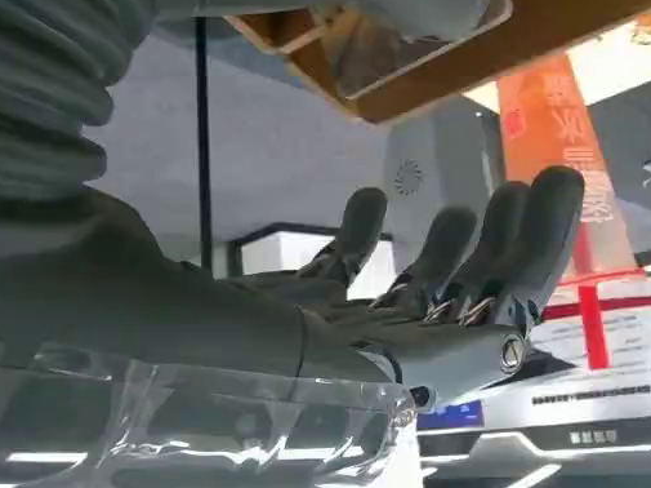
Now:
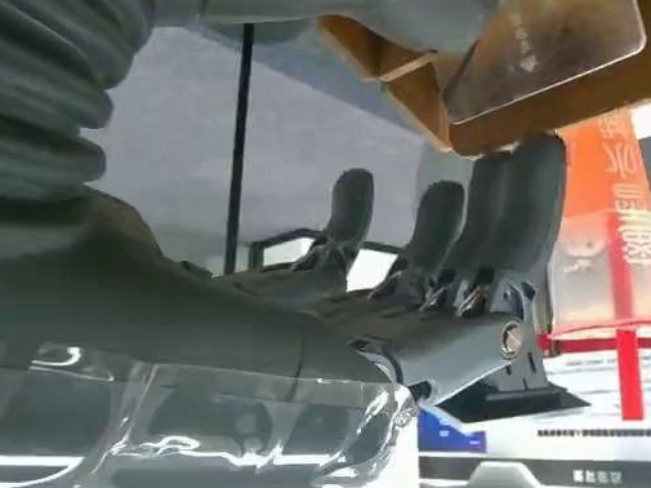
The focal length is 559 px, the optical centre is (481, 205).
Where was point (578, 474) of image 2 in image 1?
[575, 436]
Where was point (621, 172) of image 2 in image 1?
[571, 136]
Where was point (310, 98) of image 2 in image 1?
[271, 91]
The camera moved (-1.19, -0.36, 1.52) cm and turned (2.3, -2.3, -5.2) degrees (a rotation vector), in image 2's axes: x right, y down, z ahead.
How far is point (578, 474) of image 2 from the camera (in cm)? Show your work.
Same point in image 1: (575, 436)
Lens distortion: small
Without the rotation = (575, 436) rotated by (-2.3, 2.3, 5.2) degrees = (577, 473)
Shift in x = 577 - 578 = -1 px, too small to triangulate
Estimated depth ≈ 555.7 cm
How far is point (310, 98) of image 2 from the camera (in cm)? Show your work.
Same point in image 1: (271, 91)
Lens distortion: small
Without the rotation = (271, 91) rotated by (-2.3, 2.3, 5.2) degrees = (308, 98)
Shift in x = 308 - 310 = -2 px, too small to triangulate
Estimated depth ≈ 189.6 cm
